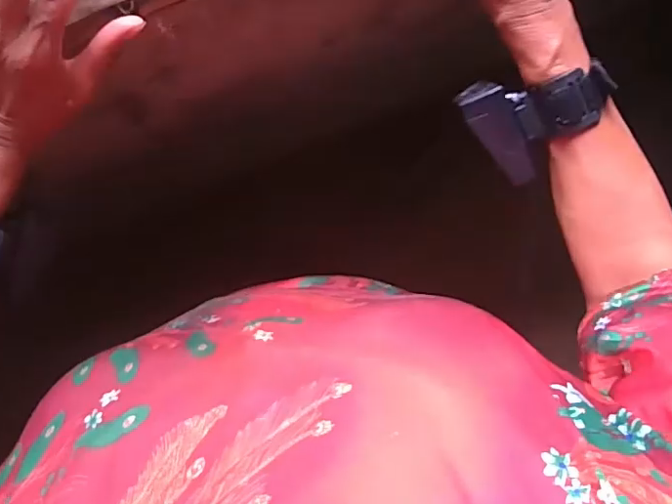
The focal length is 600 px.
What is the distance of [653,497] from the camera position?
187mm

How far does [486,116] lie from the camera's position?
361 millimetres

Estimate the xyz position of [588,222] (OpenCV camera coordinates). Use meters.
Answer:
(0.159, -0.014, 0.358)

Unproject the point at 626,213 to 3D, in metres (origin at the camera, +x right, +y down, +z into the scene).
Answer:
(0.180, -0.017, 0.344)

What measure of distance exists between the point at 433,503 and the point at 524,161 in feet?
0.809

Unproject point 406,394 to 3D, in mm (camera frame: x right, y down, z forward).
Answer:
(28, 57, 236)

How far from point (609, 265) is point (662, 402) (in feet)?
0.445

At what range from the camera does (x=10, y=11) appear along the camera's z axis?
0.871 feet

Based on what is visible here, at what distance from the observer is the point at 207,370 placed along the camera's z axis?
0.261 metres

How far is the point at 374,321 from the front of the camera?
284 mm

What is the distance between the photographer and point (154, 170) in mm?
716

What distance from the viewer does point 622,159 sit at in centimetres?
34.2

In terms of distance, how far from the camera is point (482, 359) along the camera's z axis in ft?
0.832

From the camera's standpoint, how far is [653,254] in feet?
1.137
